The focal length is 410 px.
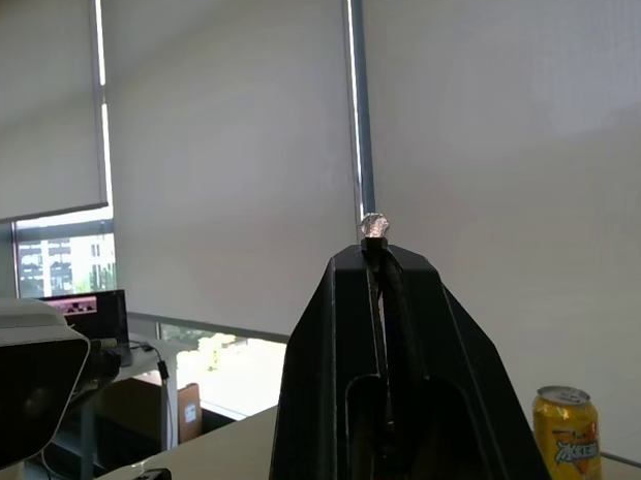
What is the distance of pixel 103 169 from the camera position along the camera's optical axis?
1.393 metres

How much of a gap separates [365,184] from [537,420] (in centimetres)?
51.9

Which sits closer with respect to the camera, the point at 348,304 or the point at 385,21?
the point at 348,304

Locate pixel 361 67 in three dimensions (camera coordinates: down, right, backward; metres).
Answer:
(-0.350, 0.083, -0.825)

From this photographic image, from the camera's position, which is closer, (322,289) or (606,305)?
(322,289)

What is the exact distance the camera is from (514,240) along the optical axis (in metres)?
0.662

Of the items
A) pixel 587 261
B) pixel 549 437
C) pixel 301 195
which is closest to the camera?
pixel 549 437

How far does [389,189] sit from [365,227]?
72.6 centimetres

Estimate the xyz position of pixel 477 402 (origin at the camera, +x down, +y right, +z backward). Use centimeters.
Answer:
(2.3, 2.2, -5.8)

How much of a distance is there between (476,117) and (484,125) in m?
0.021

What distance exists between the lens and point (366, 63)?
81.8 cm

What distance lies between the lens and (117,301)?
120.1cm

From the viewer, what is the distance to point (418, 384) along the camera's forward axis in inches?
2.39

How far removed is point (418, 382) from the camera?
61 millimetres

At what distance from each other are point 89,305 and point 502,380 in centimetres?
130.0

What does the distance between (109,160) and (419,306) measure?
1543 mm

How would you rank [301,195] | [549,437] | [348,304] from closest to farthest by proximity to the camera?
[348,304] < [549,437] < [301,195]

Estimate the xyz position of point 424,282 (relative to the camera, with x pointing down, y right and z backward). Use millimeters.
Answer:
(8, 19, -74)

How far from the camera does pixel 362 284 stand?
0.242 ft

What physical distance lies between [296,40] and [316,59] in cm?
7.6

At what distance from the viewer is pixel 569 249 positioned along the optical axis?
0.611 m

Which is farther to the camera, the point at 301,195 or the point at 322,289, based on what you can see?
the point at 301,195

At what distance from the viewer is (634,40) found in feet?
1.798
